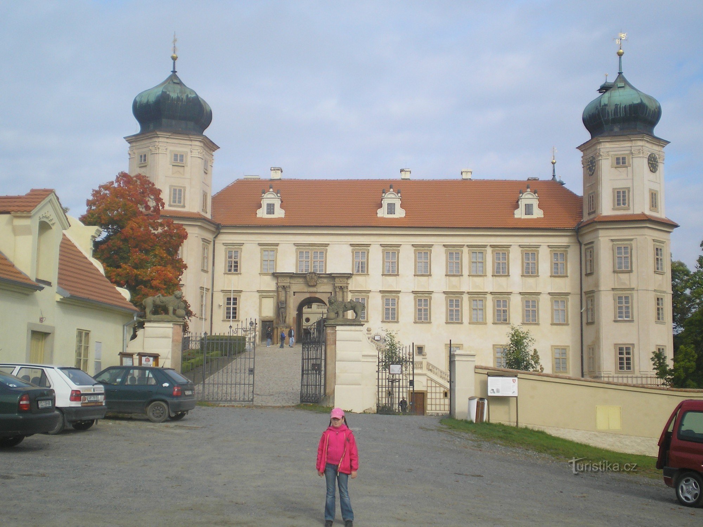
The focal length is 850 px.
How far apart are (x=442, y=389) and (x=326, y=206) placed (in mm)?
17678

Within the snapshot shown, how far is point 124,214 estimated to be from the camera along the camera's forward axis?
38.8 m

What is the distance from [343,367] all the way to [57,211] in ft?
30.2

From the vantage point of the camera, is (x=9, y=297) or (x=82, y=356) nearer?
(x=9, y=297)

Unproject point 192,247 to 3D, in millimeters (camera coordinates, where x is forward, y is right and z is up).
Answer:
(50031, -9413, 946)

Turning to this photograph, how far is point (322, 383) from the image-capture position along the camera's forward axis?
2669 centimetres

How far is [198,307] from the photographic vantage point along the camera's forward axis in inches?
1983

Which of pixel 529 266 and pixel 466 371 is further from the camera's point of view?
pixel 529 266

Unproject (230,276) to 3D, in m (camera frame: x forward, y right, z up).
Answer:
(52.94, -7.56, -0.80)

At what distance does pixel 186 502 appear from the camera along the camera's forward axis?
10281 mm

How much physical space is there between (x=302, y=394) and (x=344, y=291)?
25903mm

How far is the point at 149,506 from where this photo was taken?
9938mm

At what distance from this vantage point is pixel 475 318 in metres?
52.5

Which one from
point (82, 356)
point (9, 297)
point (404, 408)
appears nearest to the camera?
point (9, 297)

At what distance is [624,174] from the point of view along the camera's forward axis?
4947 centimetres

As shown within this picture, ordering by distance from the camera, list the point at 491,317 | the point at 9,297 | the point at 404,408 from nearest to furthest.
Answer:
the point at 9,297 < the point at 404,408 < the point at 491,317

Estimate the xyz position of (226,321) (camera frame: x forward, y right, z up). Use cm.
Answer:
(5228, -771, -360)

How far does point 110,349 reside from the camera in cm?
2566

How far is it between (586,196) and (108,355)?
34863 mm

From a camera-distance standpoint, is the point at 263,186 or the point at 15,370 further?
the point at 263,186

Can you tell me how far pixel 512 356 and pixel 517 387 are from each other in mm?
20822

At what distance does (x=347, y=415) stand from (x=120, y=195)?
19843 mm

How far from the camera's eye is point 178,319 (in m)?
25.8
